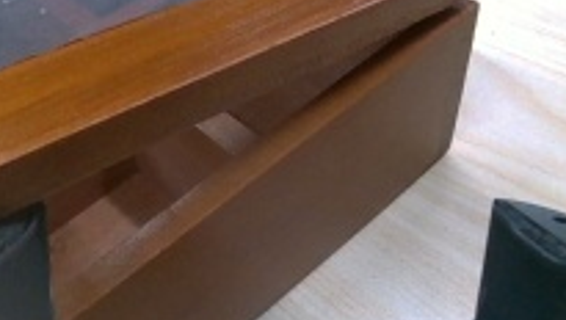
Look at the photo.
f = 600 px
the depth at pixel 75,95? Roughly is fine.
approximately 9 centimeters
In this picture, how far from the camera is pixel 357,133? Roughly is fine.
approximately 14 centimeters
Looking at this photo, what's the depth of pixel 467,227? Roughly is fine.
approximately 17 centimeters
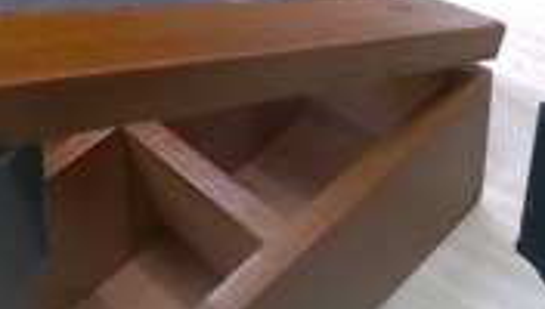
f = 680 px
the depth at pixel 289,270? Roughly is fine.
approximately 14 centimeters
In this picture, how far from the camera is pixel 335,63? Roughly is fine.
approximately 13 centimeters
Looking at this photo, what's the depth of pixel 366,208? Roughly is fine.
approximately 15 centimeters
